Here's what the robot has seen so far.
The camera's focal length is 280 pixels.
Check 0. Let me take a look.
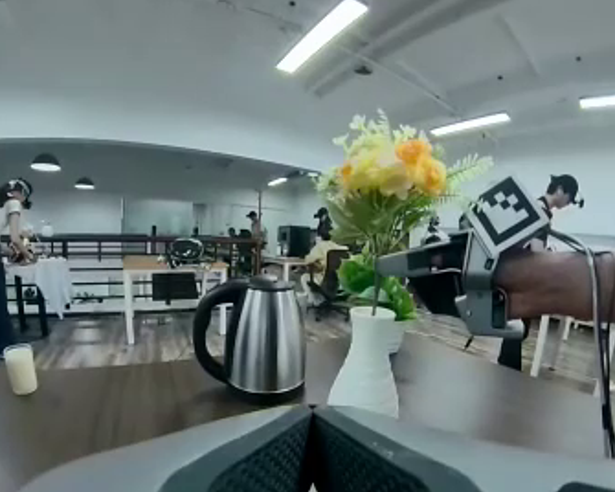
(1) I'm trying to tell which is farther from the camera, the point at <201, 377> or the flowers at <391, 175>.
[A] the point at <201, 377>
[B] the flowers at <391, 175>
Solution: [A]
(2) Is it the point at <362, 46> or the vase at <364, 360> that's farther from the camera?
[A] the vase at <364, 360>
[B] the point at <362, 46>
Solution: [B]
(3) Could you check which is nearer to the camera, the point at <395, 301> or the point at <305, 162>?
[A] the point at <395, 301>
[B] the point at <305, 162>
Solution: [A]
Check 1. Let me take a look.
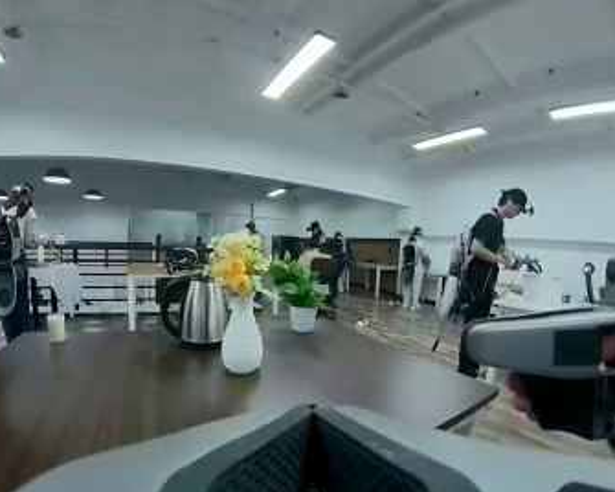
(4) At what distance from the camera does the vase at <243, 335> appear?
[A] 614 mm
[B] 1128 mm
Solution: [A]
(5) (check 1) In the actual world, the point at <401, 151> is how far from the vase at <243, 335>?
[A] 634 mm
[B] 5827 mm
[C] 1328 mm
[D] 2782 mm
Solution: [B]
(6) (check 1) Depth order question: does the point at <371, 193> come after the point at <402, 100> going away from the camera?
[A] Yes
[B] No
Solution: [A]
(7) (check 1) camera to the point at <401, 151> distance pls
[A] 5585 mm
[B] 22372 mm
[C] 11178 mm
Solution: [A]
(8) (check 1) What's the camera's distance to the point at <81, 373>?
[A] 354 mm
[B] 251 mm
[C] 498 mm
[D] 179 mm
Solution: [C]
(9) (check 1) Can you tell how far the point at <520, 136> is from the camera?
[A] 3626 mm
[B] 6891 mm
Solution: [A]
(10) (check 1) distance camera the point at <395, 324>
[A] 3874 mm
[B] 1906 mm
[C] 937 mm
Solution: [A]
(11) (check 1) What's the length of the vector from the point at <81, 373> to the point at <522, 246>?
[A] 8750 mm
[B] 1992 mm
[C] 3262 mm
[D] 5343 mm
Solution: [D]
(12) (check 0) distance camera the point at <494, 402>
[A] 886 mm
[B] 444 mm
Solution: [B]
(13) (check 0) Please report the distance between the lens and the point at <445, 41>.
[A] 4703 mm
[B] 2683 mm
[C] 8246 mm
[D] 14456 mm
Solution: [B]
